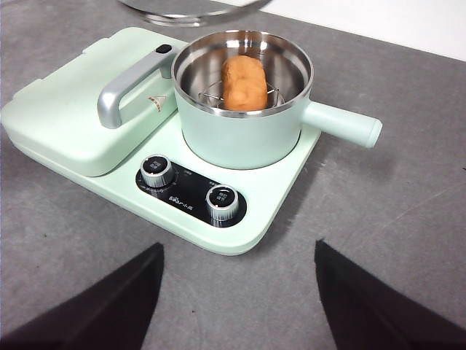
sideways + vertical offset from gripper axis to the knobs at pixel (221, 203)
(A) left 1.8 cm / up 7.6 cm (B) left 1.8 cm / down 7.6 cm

B

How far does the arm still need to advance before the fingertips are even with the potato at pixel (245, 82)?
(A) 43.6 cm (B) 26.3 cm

B

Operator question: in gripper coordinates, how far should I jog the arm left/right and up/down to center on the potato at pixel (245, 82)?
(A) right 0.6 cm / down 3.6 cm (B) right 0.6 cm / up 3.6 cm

B

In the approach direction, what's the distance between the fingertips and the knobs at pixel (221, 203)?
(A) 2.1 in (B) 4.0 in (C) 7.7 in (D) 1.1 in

C

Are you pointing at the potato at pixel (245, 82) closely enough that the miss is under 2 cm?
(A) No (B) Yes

A

